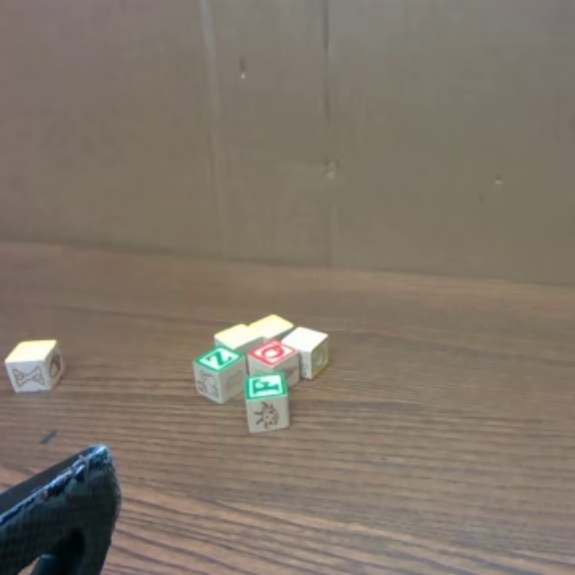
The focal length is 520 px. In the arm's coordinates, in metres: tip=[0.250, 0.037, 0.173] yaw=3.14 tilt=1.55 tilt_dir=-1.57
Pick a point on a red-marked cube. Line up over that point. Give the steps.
Red-marked cube: pixel (275, 356)
Where the gripper would land: below the image
Error right in the image ≈ -0.071 m
Error up in the image ≈ 0.280 m
Image right, in the arm's axes = (cos(yaw), sin(yaw)) = (cos(3.14), sin(3.14)) = (-1.000, 0.002)
Image up, in the arm's axes = (-sin(yaw), cos(yaw)) = (-0.002, -1.000)
Move = error right * image right + error up * image up = -0.071 * (-1.000, 0.002) + 0.280 * (-0.002, -1.000) = (0.070, -0.280) m
Target = tip + move = (0.250, 0.037) + (0.070, -0.280) = (0.320, -0.243) m
Distance to move = sqrt(0.070^2 + (-0.280)^2) = 0.289 m
Already lined up (within 0.02 m)? 0.289 >= 0.02, so no
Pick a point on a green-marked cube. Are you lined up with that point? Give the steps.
Green-marked cube: pixel (221, 366)
Where the gripper would land: below the image
Error right in the image ≈ -0.111 m
Error up in the image ≈ 0.265 m
Image right, in the arm's axes = (cos(yaw), sin(yaw)) = (cos(3.14), sin(3.14)) = (-1.000, 0.002)
Image up, in the arm's axes = (-sin(yaw), cos(yaw)) = (-0.002, -1.000)
Move = error right * image right + error up * image up = -0.111 * (-1.000, 0.002) + 0.265 * (-0.002, -1.000) = (0.110, -0.265) m
Target = tip + move = (0.250, 0.037) + (0.110, -0.265) = (0.360, -0.228) m
Distance to move = sqrt(0.110^2 + (-0.265)^2) = 0.287 m
Lined up (within 0.02 m)? 0.287 >= 0.02, so no
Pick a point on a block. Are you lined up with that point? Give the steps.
Block: pixel (34, 361)
Where the gripper would land: below the image
Error right in the image ≈ -0.264 m
Error up in the image ≈ 0.273 m
Image right, in the arm's axes = (cos(yaw), sin(yaw)) = (cos(3.14), sin(3.14)) = (-1.000, 0.002)
Image up, in the arm's axes = (-sin(yaw), cos(yaw)) = (-0.002, -1.000)
Move = error right * image right + error up * image up = -0.264 * (-1.000, 0.002) + 0.273 * (-0.002, -1.000) = (0.263, -0.274) m
Target = tip + move = (0.250, 0.037) + (0.263, -0.274) = (0.513, -0.237) m
Distance to move = sqrt(0.263^2 + (-0.274)^2) = 0.380 m
Lined up (within 0.02 m)? 0.380 >= 0.02, so no
